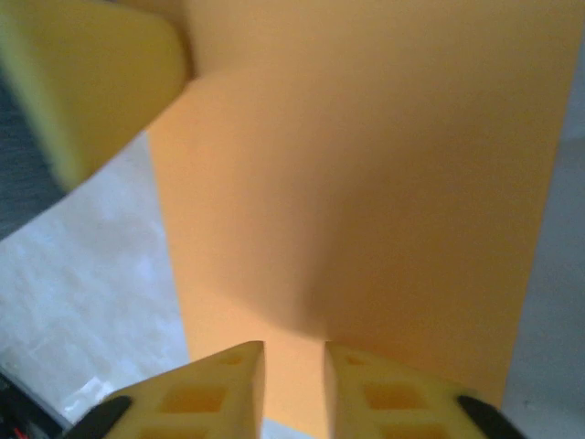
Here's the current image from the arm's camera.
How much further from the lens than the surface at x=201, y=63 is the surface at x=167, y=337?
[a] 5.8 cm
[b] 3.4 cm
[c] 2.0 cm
[a] 5.8 cm
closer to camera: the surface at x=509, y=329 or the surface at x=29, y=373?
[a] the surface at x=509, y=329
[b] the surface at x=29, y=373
[a] the surface at x=509, y=329
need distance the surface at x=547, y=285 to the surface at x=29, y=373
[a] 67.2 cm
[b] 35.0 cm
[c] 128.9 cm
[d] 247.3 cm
[b] 35.0 cm
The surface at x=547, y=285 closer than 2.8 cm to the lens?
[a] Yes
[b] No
[b] No
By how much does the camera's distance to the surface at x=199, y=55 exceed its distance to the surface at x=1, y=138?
2.6 cm.
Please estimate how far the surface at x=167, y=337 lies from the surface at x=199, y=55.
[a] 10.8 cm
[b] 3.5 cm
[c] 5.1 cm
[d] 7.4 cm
[a] 10.8 cm
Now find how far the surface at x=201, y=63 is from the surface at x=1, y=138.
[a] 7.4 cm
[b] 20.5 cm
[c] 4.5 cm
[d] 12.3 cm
[c] 4.5 cm
